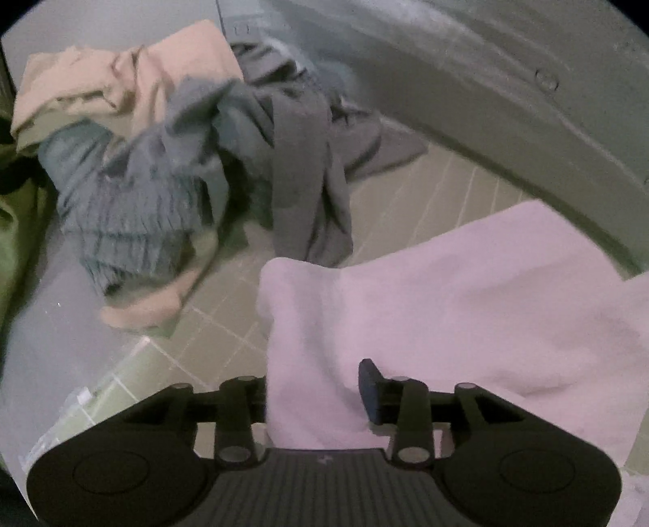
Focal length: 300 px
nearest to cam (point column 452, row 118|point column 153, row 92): point column 153, row 92
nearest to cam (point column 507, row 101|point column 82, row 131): point column 82, row 131
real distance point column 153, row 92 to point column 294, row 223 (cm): 21
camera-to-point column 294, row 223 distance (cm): 24
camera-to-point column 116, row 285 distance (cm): 24
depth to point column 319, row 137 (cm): 21
